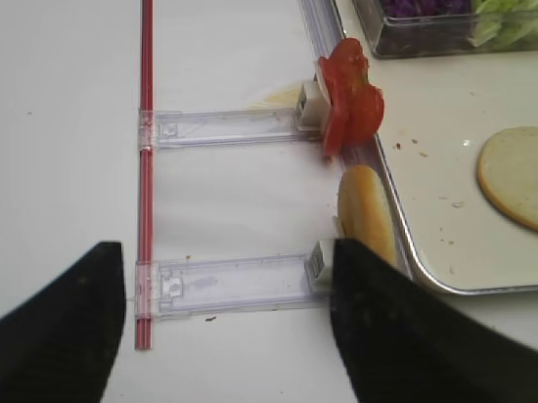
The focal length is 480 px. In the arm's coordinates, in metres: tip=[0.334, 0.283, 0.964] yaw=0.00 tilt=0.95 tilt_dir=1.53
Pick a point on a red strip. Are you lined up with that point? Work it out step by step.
Red strip: pixel (145, 214)
Spot straight below the gripper: (211, 394)
Error right in the picture: about -0.050 m
Error up in the picture: about 0.124 m
Picture right, in the arm's axes = (cos(yaw), sin(yaw)) = (cos(0.00), sin(0.00)) = (1.000, 0.000)
Picture up, in the arm's axes = (-sin(yaw), cos(yaw)) = (0.000, 1.000)
Move = error right * picture right + error up * picture up = -0.050 * (1.000, 0.000) + 0.124 * (0.000, 1.000) = (-0.050, 0.124) m
New position = tip + move = (0.334, 0.283) + (-0.050, 0.124) = (0.284, 0.407) m
Length of the move = sqrt((-0.050)^2 + 0.124^2) = 0.134 m
Lined up (within 0.02 m)? 0.134 >= 0.02, so no
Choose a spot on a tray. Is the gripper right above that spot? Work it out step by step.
Tray: pixel (465, 249)
Spot straight below the gripper: (211, 394)
Error right in the picture: about 0.184 m
Error up in the picture: about 0.094 m
Picture right, in the arm's axes = (cos(yaw), sin(yaw)) = (cos(0.00), sin(0.00)) = (1.000, 0.000)
Picture up, in the arm's axes = (-sin(yaw), cos(yaw)) = (0.000, 1.000)
Move = error right * picture right + error up * picture up = 0.184 * (1.000, 0.000) + 0.094 * (0.000, 1.000) = (0.184, 0.094) m
New position = tip + move = (0.334, 0.283) + (0.184, 0.094) = (0.518, 0.377) m
Length of the move = sqrt(0.184^2 + 0.094^2) = 0.207 m
Lined up (within 0.02 m)? 0.207 >= 0.02, so no
